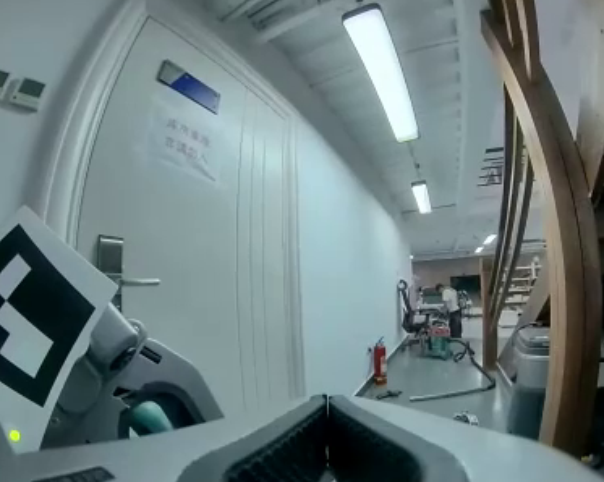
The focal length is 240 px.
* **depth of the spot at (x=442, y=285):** 143.2 in
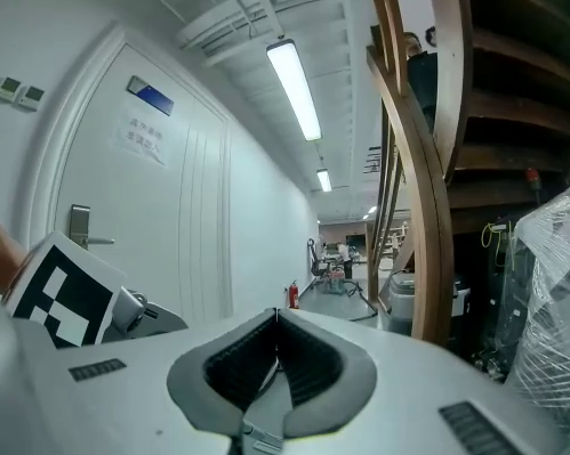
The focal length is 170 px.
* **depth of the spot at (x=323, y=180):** 122.4 in
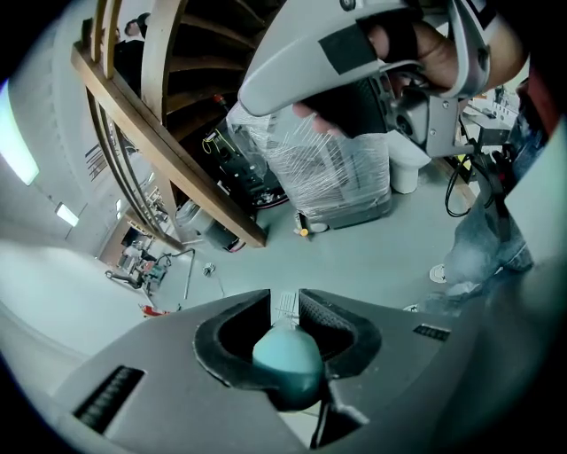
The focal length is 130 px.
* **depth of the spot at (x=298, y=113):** 3.8 in
